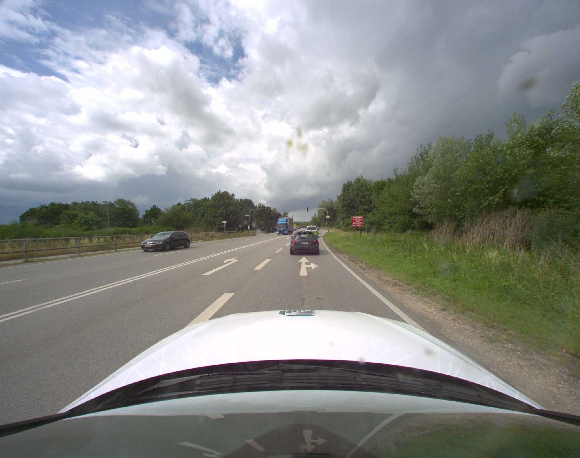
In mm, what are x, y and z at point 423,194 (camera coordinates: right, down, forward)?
(9179, -2361, 15356)

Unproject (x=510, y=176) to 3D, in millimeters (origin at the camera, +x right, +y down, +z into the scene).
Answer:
(8528, -1996, 8536)

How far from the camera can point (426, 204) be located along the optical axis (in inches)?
576

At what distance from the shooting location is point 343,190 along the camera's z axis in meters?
42.1

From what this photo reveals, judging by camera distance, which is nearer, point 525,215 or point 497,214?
point 525,215

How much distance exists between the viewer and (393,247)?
1194 centimetres

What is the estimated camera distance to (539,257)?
6.73 m

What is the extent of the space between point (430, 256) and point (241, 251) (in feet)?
36.9

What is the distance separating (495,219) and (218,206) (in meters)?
51.4

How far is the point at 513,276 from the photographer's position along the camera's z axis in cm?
516

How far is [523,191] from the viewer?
8797mm

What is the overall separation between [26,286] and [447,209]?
17393 millimetres

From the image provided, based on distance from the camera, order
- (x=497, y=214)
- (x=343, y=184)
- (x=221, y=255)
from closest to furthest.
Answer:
(x=497, y=214) → (x=221, y=255) → (x=343, y=184)

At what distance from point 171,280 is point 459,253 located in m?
10.4

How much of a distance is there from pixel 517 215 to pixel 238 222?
1850 inches

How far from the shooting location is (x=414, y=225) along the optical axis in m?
19.1

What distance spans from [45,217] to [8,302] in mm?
112319

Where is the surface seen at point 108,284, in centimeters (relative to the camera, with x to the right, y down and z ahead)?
(-531, 160, 620)

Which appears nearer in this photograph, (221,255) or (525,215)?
(525,215)

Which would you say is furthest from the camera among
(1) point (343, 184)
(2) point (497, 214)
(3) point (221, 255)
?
(1) point (343, 184)

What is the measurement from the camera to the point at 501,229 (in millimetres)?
8645

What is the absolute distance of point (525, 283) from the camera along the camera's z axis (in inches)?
181
